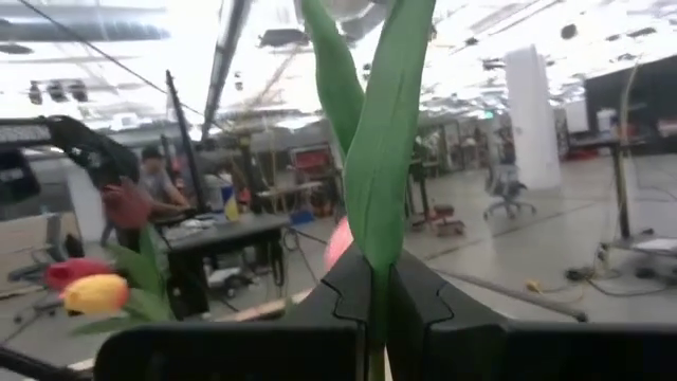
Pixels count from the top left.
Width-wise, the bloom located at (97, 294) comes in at 2.9 cm.
